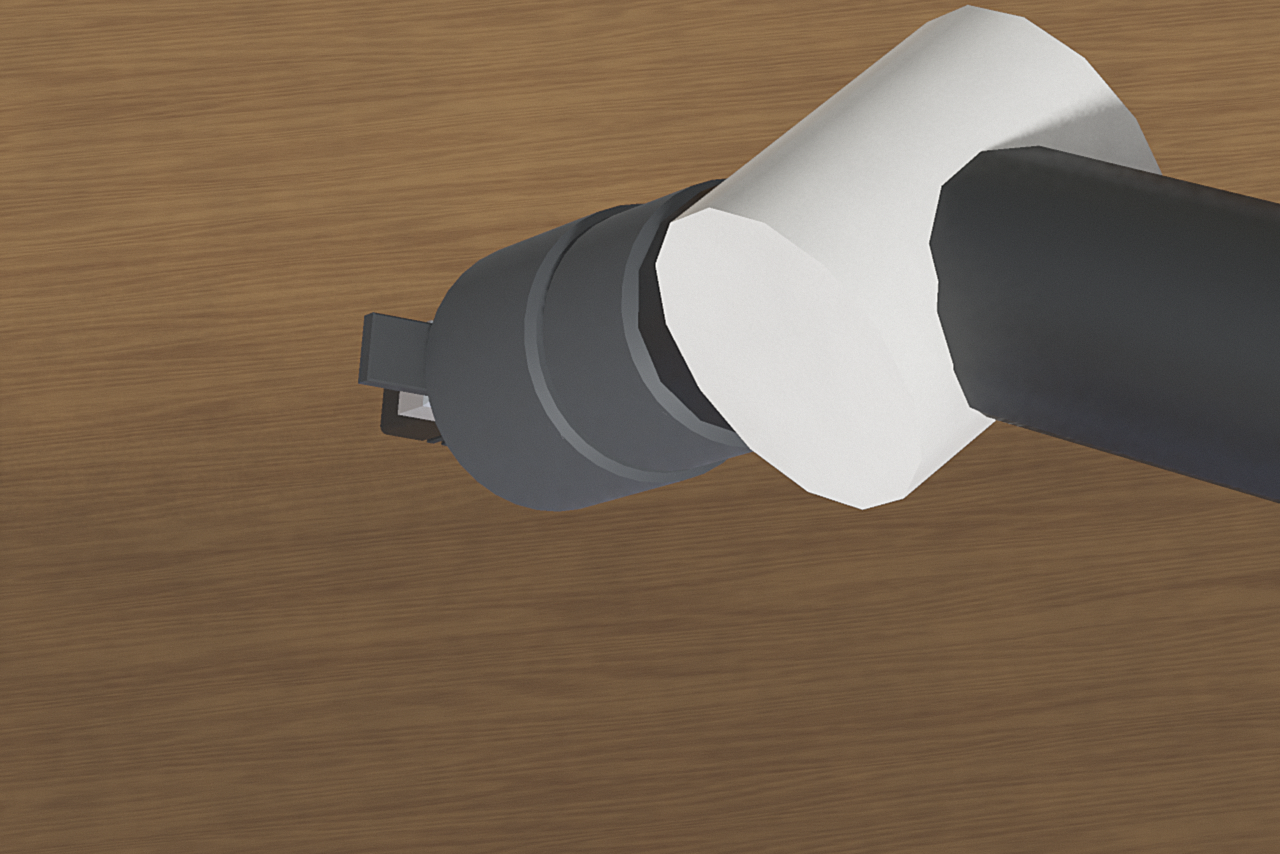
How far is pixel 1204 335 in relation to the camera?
3.100 ft

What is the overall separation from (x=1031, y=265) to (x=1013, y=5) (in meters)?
1.831

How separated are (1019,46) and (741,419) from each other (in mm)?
94

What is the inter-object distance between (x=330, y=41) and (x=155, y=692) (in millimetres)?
441

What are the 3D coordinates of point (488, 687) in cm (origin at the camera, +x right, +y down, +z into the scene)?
(-7.3, 12.6, 249.5)

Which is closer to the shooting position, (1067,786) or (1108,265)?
(1108,265)

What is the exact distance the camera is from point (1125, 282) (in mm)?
960

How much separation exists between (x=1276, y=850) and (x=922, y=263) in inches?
58.54

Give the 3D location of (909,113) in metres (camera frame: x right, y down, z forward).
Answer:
(0.053, -0.062, 1.011)

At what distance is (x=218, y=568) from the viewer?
8.329 ft

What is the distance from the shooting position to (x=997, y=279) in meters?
0.982

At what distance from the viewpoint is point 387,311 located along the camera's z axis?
2647 millimetres

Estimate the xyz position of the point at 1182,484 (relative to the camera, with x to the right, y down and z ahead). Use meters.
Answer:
(0.272, 0.029, 2.582)

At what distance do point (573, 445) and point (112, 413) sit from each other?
1.499 m

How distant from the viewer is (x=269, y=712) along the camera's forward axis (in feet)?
8.148

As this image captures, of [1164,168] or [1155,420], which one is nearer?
[1155,420]

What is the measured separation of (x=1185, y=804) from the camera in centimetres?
245.7

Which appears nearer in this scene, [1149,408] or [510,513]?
[1149,408]

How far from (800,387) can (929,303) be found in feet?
0.128

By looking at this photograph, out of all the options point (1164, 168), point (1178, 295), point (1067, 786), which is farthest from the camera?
point (1164, 168)

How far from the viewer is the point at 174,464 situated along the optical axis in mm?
2580

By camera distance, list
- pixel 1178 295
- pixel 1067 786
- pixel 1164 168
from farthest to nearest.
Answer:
pixel 1164 168, pixel 1067 786, pixel 1178 295

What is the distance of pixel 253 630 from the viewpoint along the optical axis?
2515 mm
